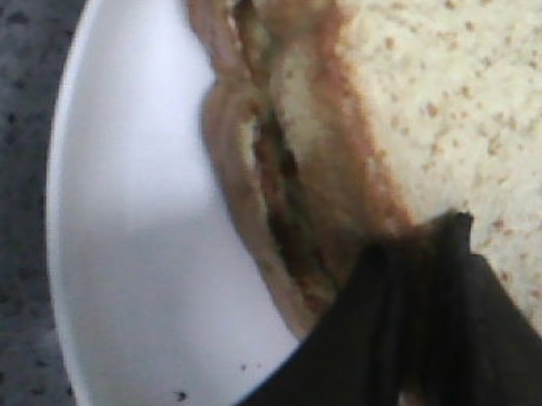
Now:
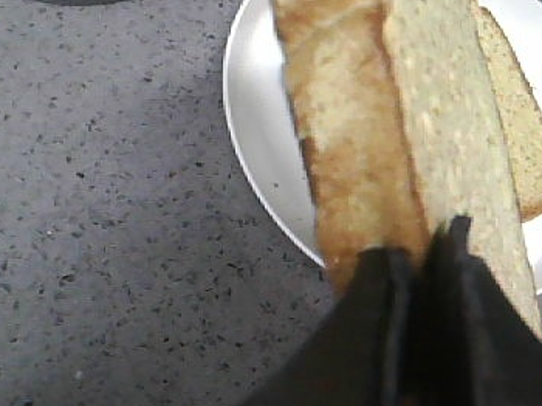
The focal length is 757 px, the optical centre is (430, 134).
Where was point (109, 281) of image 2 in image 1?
out of view
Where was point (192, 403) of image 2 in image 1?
out of view
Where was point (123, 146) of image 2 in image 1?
out of view
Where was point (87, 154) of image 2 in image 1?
out of view
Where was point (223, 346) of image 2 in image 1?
out of view
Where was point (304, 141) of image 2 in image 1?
moved
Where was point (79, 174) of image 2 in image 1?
out of view
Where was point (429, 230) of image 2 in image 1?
moved
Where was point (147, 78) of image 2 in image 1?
out of view
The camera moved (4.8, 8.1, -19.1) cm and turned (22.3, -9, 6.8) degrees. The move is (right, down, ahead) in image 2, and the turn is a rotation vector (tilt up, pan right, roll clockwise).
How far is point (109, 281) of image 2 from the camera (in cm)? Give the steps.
Match in image 1: out of view, so can't triangulate
Depth ≈ 26.8 cm
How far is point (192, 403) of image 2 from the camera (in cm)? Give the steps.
Match in image 1: out of view, so can't triangulate
Depth ≈ 26.3 cm
